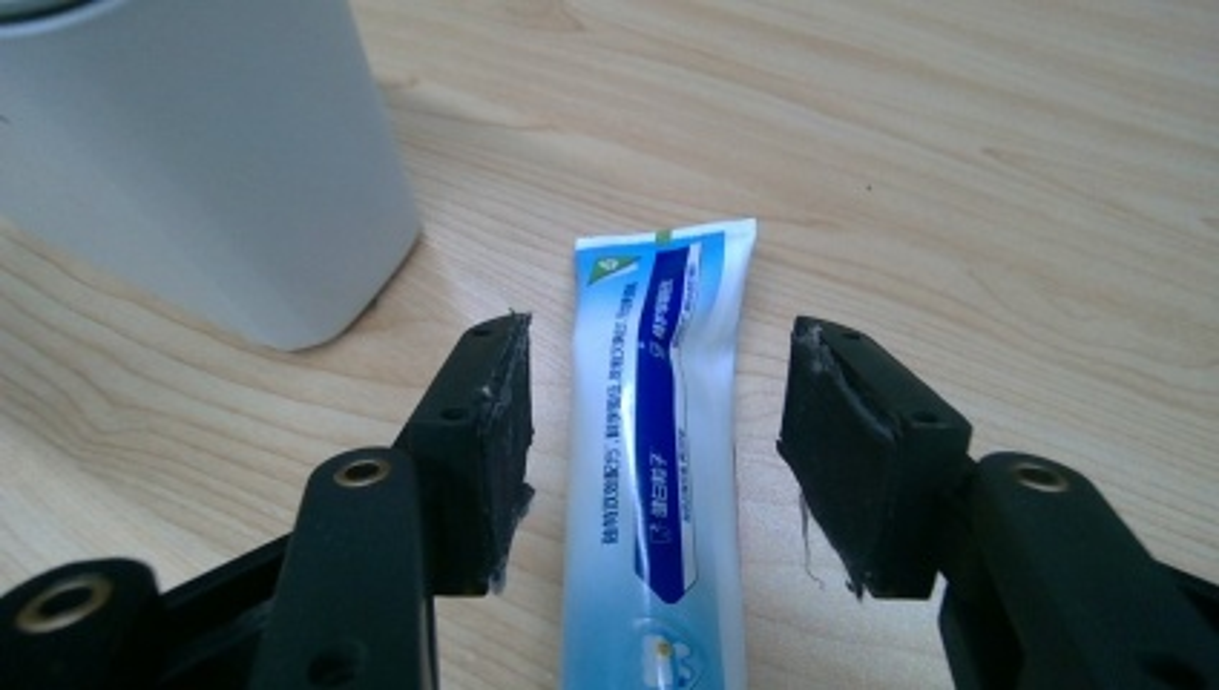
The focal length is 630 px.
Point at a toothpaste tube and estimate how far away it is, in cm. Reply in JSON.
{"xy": [654, 622], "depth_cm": 12.5}
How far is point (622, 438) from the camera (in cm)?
14.6
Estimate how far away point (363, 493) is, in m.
0.07
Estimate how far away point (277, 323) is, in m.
0.17
